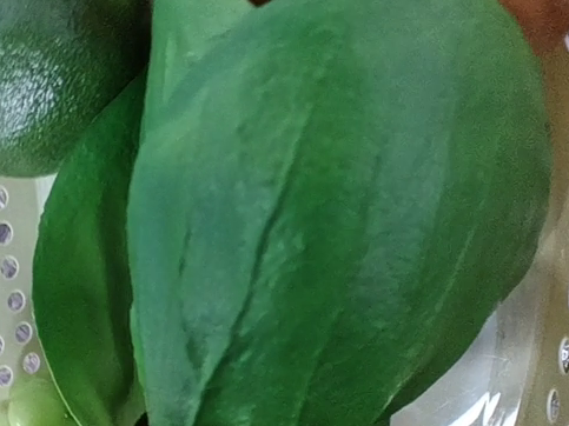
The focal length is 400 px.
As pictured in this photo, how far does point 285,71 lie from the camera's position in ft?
0.16

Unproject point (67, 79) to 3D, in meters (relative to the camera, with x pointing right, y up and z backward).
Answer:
(-0.050, 0.032, -0.082)

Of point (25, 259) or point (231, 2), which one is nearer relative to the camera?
point (231, 2)

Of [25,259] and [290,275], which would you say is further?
[25,259]

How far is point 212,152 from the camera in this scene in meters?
0.05

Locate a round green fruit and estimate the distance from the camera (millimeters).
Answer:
(39,55), 78 millimeters

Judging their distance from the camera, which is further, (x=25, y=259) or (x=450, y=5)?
(x=25, y=259)

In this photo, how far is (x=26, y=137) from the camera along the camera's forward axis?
8.5 cm

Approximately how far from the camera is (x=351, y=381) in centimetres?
5.5

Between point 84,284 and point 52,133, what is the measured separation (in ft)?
0.13

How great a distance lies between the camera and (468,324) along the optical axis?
0.06 metres

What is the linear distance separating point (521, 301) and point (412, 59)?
0.08 m

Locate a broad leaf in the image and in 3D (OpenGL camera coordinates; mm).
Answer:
(321,214), at (5, 0, -51)

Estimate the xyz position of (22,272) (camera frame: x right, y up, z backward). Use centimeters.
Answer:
(-10.7, -2.4, -14.0)

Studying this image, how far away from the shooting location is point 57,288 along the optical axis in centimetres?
8.5

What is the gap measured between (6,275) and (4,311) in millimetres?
15

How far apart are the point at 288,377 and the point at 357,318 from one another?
0.01 metres

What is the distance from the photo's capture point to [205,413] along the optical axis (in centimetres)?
5.3

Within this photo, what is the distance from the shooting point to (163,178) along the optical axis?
0.179 ft
